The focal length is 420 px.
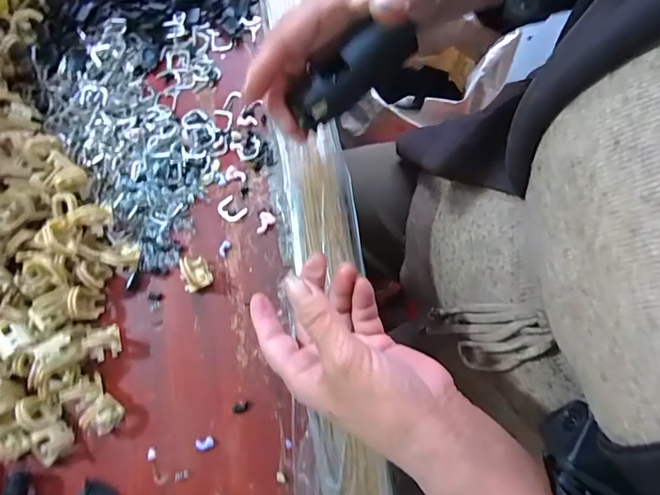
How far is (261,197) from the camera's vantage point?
0.327 m

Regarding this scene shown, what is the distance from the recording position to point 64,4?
1.138 feet

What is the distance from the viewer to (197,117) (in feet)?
1.128

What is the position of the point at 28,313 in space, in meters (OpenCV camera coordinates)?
(-0.208, 0.046, 0.289)

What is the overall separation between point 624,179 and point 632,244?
0.076 ft

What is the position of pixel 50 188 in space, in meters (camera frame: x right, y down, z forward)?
(-0.205, -0.043, 0.306)

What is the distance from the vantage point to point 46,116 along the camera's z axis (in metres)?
0.337

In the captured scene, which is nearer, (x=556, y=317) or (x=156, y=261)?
(x=556, y=317)

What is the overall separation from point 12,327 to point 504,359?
0.329 m

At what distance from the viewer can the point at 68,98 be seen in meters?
0.338

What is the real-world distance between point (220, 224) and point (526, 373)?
235 mm

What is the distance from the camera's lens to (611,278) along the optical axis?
151 mm

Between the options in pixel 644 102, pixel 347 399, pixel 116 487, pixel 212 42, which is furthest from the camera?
pixel 212 42

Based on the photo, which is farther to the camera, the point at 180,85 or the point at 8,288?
the point at 180,85

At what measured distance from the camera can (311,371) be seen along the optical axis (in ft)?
0.717

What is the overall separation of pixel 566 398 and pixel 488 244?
102 mm

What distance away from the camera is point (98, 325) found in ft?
0.994

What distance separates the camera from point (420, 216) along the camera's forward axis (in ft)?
1.262

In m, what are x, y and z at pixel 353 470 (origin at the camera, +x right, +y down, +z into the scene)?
(0.015, 0.141, 0.265)

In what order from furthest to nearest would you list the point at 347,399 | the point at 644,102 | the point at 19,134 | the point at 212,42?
the point at 212,42 → the point at 19,134 → the point at 347,399 → the point at 644,102

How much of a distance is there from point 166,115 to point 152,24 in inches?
3.39

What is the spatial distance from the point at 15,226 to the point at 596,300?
0.361 m

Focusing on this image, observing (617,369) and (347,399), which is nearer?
(617,369)
